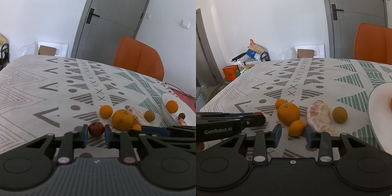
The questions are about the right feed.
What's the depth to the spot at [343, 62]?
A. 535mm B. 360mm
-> B.
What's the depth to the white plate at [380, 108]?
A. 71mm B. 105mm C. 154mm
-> C.
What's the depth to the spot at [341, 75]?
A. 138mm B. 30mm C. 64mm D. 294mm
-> D.
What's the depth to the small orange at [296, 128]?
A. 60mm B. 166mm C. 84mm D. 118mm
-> B.
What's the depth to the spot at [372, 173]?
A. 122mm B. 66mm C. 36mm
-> C.
